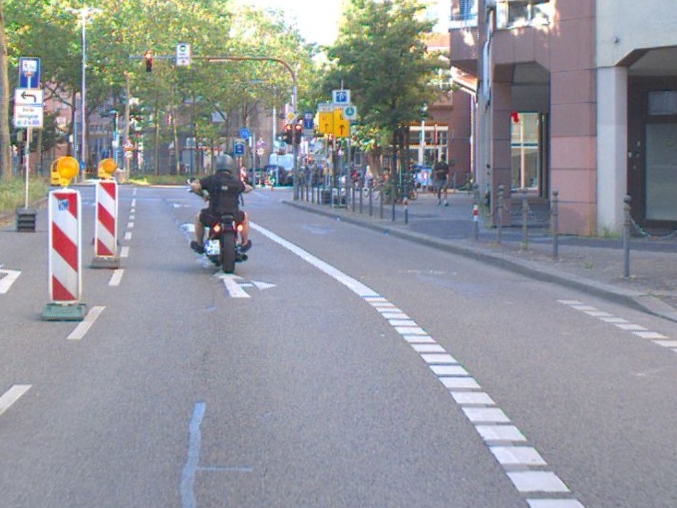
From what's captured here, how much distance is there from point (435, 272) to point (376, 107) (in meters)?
36.6

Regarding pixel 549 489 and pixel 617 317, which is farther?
pixel 617 317

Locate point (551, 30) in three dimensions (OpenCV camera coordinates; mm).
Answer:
(4281, -4264, 32147)

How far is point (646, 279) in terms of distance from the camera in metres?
21.0

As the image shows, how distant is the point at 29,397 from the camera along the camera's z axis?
35.0ft

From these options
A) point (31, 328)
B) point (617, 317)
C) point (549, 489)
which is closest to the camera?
point (549, 489)

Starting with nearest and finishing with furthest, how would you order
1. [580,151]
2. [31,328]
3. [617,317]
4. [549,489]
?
[549,489] < [31,328] < [617,317] < [580,151]

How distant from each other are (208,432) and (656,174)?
25.7 metres

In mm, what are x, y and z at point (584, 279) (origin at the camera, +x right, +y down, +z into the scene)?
(3273, 322, 21544)

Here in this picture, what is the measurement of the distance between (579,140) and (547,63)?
5.87 feet

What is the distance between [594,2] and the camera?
3098 cm

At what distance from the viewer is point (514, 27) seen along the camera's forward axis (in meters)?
33.3

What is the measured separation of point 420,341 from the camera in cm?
1436

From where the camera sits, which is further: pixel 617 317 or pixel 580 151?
pixel 580 151

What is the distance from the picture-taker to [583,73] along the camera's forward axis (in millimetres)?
31280

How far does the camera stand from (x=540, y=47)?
32487 mm

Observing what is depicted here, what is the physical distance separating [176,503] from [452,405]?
3.34m

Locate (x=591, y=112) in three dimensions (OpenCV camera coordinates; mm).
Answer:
(4894, -2611, 31106)

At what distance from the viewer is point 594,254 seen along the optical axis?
87.1ft

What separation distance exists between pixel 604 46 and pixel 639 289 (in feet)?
39.8

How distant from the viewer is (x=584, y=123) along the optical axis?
103ft

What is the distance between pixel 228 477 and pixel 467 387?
11.7 feet

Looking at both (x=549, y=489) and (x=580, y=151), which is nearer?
(x=549, y=489)
